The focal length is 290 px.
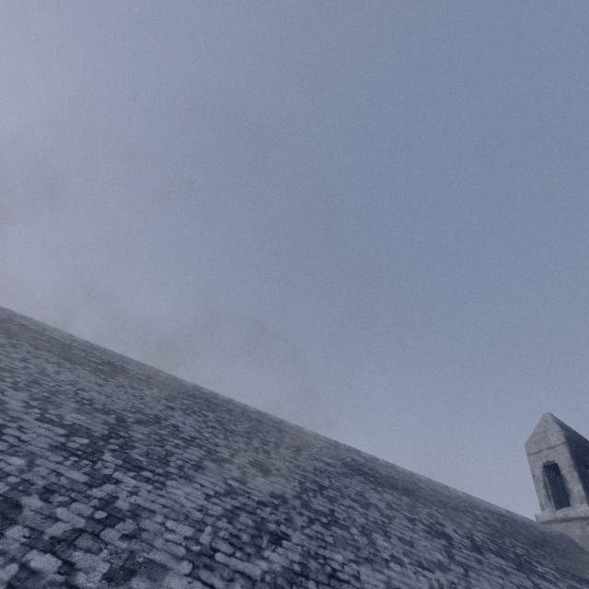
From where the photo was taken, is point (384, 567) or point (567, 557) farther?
point (567, 557)

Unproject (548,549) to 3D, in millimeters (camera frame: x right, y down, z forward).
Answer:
(6413, 6460, 7449)

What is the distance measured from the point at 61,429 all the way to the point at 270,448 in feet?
14.2

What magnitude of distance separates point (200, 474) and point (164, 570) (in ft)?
6.19

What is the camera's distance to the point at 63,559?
126 inches

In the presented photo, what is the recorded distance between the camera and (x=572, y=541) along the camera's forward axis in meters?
8.42

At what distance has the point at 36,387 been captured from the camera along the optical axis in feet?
20.2

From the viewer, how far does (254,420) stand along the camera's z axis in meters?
8.58

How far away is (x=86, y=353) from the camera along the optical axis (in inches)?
341

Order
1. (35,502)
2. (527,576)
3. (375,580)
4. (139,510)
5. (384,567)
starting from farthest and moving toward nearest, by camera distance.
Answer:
1. (527,576)
2. (384,567)
3. (375,580)
4. (139,510)
5. (35,502)

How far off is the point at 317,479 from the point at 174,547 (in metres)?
3.65

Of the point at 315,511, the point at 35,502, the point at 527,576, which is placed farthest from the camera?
the point at 527,576

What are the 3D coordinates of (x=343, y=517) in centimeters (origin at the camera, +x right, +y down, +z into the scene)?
(95, 430, 567)

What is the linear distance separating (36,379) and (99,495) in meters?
3.86

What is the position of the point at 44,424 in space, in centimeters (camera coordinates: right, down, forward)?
(-435, 227, 513)

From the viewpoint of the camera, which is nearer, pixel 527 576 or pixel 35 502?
pixel 35 502

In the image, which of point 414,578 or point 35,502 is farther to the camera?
point 414,578

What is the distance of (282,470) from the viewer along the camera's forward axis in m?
6.51

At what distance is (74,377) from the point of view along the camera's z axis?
23.5 feet

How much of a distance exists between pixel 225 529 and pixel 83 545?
179 cm

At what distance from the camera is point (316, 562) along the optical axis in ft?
14.4

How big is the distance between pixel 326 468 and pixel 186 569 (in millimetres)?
4409

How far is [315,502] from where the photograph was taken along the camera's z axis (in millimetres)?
5824
